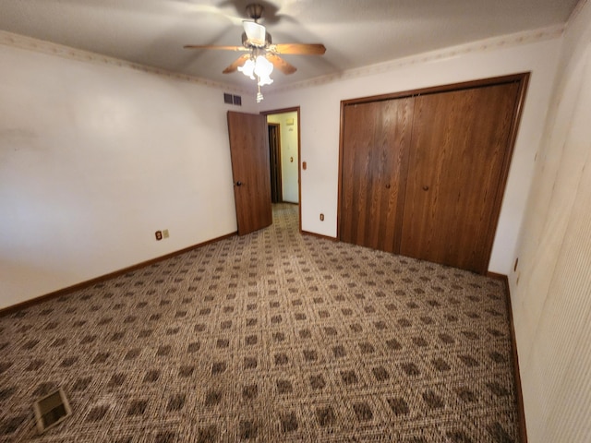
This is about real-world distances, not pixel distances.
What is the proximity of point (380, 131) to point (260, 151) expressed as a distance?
1.94 metres

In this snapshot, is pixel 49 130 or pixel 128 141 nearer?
pixel 49 130

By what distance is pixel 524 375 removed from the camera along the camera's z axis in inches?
50.7

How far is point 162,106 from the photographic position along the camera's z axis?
2848 mm

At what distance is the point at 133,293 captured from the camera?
236cm

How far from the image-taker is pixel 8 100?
76.3 inches

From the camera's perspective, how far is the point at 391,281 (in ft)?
8.20

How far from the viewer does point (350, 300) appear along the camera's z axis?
2.20m

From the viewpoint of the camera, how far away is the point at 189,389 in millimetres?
1398

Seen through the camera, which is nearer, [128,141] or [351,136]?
[128,141]

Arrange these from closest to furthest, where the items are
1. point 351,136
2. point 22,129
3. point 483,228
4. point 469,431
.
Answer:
point 469,431, point 22,129, point 483,228, point 351,136

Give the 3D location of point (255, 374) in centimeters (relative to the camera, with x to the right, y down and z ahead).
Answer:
(-25, 96, 149)

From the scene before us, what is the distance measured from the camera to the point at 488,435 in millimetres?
1147

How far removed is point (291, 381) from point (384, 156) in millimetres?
2560

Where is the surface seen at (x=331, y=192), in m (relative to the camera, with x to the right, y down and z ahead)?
(0.52, -0.43, 3.49)

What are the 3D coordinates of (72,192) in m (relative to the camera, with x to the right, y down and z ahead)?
(-2.17, -0.28, 2.32)

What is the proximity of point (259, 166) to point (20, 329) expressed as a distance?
3.19 m

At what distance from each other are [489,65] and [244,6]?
221cm

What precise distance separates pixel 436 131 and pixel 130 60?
3.31 metres

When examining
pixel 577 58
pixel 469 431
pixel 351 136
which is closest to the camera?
pixel 469 431

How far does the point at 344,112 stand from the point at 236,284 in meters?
2.51

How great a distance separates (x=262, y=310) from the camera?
2.09 meters
